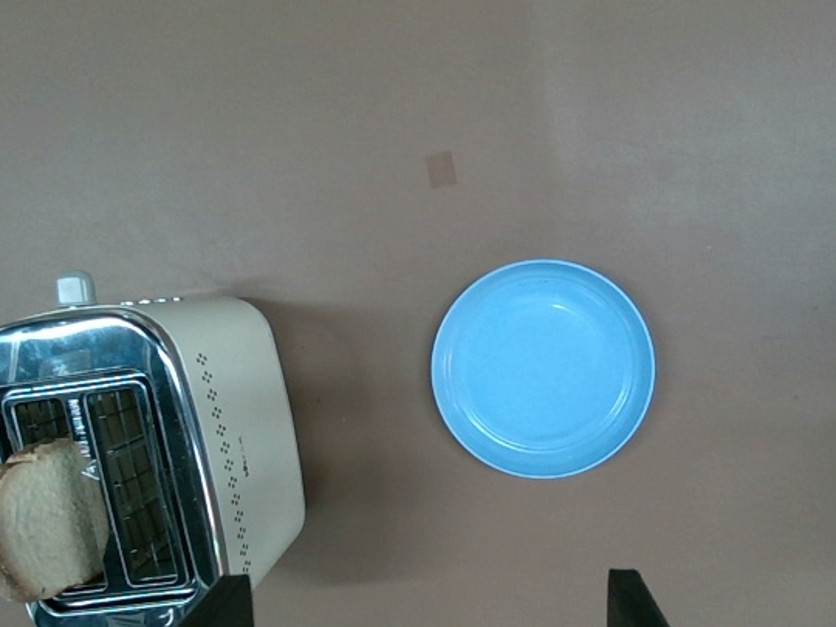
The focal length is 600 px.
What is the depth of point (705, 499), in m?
0.569
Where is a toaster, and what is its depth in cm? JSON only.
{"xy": [166, 386], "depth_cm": 39.4}
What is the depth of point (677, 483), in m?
0.568
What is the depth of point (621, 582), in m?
0.140
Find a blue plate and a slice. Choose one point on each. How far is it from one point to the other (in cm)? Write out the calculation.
Blue plate: at (545, 367), depth ≈ 55.2 cm
Slice: at (39, 513), depth ≈ 39.0 cm
Offset in the image plane ≈ 36.4 cm
Depth offset = 55.2 − 39.0 = 16.2 cm
Distance = √(offset in the image plane² + depth offset²) = √(36.4² + 16.2²) = 39.8 cm
